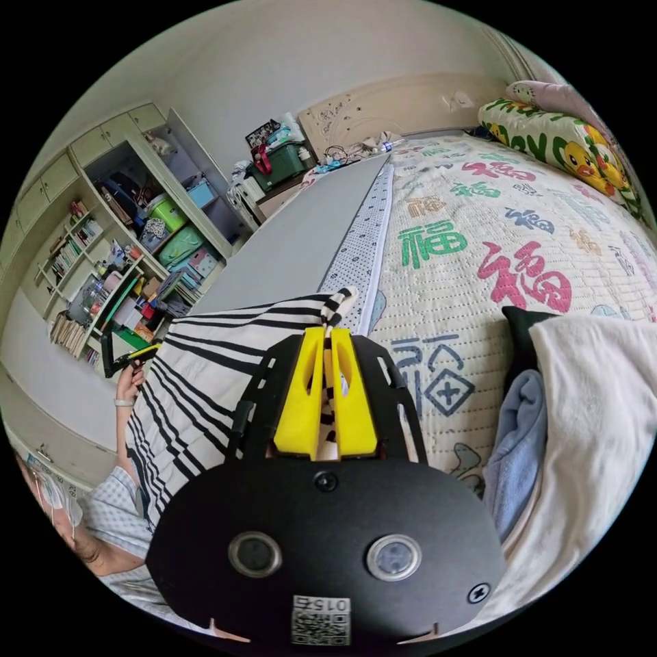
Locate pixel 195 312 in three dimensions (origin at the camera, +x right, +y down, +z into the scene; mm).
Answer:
(-427, -65, 542)

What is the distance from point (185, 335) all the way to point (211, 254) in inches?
100.57

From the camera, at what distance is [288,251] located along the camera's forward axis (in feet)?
1.488

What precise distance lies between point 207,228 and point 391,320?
111.91 inches

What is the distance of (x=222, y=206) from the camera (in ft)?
7.918

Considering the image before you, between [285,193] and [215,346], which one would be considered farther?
[285,193]

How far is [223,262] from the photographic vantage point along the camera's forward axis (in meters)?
2.454

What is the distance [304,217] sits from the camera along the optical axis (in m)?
0.592

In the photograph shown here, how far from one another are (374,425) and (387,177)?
77.6 centimetres

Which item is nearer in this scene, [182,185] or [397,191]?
[397,191]

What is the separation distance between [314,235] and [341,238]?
10.2cm

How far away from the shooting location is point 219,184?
80.93 inches

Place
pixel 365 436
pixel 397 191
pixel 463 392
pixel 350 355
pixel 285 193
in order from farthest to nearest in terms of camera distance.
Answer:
pixel 285 193
pixel 397 191
pixel 463 392
pixel 350 355
pixel 365 436

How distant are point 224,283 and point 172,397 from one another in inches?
14.74

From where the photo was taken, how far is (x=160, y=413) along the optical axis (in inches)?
11.68

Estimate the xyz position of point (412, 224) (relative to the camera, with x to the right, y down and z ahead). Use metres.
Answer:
(0.162, -0.203, 0.312)

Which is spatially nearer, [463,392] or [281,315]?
[463,392]

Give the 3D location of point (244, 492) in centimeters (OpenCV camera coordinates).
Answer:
(-2.3, 4.4, 3.9)

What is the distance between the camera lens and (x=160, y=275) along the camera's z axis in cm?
173.8

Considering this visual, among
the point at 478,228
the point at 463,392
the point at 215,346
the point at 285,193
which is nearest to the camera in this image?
the point at 463,392

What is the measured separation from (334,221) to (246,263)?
30.3 centimetres

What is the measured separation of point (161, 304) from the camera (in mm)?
1516

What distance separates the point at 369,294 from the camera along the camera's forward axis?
24.9 centimetres
